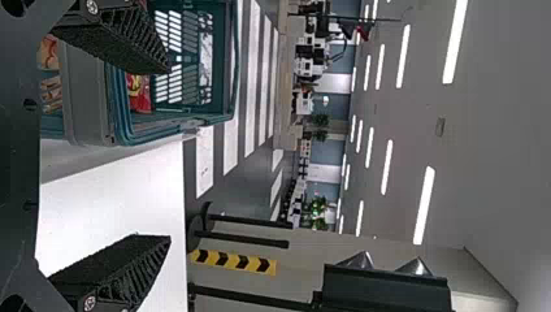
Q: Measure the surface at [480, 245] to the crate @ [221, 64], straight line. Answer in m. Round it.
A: Somewhere around 3.2 m.
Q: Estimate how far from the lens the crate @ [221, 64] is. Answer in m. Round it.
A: Close to 0.5 m.
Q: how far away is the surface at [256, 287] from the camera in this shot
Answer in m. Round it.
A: It's roughly 2.5 m from the lens.
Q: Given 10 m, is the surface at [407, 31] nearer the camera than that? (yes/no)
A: Yes.
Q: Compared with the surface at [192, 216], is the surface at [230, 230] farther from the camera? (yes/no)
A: Yes.
